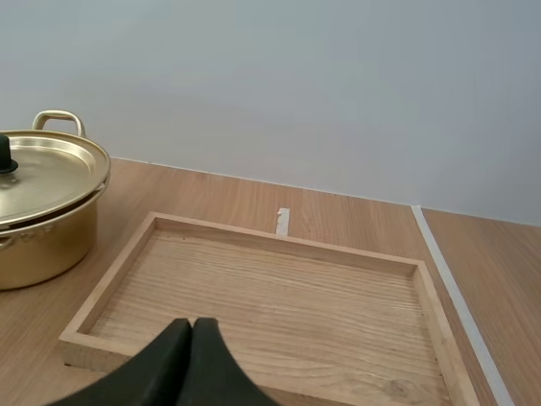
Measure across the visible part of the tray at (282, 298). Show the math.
Actual size ≈ 25.9 cm
Opposite edges: (99, 282), (463, 362)
Apparent size = sqrt((463 - 99)^2 + (362 - 282)^2) = 373 px
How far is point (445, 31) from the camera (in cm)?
36.1
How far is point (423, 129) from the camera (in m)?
0.42
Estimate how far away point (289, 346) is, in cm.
26.3
